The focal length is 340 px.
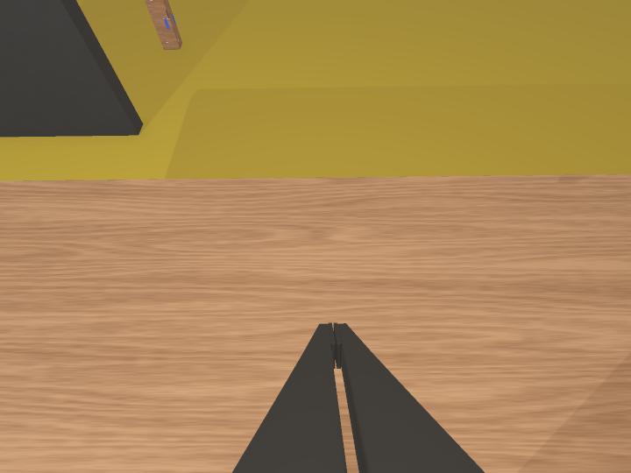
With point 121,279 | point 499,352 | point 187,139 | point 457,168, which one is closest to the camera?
point 499,352

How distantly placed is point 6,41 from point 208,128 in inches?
34.09

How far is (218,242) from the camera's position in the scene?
0.350 m

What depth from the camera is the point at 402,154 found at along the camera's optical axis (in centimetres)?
173.5

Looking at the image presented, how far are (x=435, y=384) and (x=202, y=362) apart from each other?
19.4 centimetres

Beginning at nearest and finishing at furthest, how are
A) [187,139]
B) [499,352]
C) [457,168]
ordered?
[499,352] → [457,168] → [187,139]

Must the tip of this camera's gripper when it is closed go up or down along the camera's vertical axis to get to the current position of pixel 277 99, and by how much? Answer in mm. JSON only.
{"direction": "up", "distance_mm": 863}

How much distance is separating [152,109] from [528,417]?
222.5 centimetres

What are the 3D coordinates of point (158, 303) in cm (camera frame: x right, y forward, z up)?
(-14.7, 31.5, -6.3)

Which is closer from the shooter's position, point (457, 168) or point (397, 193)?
point (397, 193)

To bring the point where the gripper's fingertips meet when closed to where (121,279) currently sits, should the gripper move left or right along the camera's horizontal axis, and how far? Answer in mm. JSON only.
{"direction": "left", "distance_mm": 198}

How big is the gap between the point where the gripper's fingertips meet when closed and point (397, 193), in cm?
25.2

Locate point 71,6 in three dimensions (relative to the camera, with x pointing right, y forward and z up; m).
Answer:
(-0.976, 1.345, 0.920)

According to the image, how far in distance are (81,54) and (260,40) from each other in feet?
4.079

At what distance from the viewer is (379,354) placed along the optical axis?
0.941 feet

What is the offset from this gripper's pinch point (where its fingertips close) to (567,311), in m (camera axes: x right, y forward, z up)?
(0.220, 0.139, -0.020)

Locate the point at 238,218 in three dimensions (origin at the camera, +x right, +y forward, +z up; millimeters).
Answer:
(-83, 366, 20)

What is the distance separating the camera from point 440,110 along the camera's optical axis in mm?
1921

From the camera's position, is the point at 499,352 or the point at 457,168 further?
the point at 457,168

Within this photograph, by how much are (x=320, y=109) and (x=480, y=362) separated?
73.49 inches

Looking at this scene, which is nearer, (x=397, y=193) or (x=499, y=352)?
(x=499, y=352)

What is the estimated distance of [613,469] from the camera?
0.241m

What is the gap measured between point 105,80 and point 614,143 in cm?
256.0

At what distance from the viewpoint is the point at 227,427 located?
259 mm

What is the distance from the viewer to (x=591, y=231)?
1.151ft

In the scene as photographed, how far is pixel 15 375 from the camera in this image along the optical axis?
11.09 inches

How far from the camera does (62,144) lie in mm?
1811
